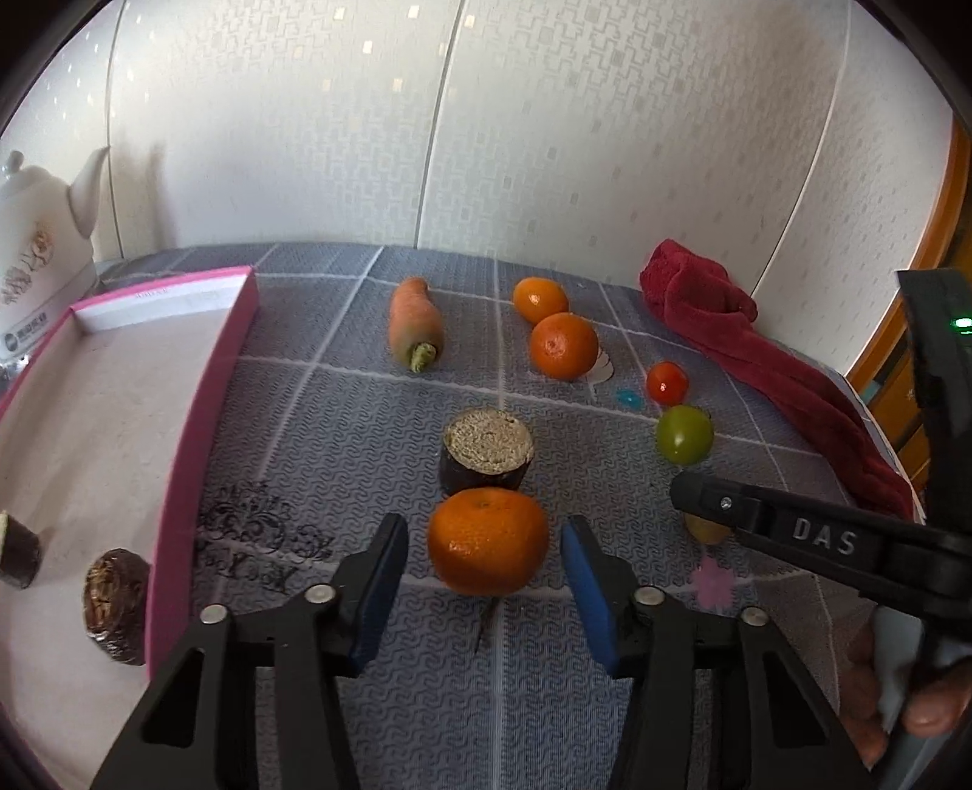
- farther from viewpoint the red cloth vs the big orange mandarin @ (487, 538): the red cloth
- the big orange mandarin @ (487, 538) width across: 0.04 metres
